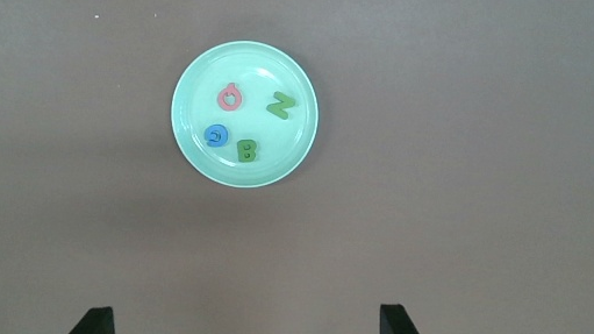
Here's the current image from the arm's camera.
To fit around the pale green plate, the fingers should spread 20 cm.
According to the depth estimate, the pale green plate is 63 cm from the camera.
